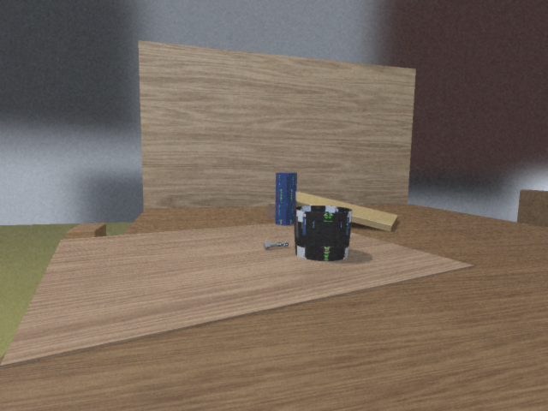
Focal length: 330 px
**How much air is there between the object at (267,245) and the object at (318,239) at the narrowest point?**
about 1.7cm

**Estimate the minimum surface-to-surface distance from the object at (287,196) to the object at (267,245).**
about 15.9cm

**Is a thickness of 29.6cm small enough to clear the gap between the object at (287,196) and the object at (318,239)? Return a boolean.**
false

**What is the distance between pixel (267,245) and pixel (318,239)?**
about 7.9cm

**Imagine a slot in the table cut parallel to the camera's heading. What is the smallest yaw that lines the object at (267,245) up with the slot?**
about 65 deg

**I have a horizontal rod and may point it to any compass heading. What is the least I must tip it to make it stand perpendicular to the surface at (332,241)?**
about 4 deg

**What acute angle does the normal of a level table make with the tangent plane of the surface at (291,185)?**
about 0 deg

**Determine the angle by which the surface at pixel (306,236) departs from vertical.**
about 4 deg

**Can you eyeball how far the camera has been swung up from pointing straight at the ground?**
about 83 deg

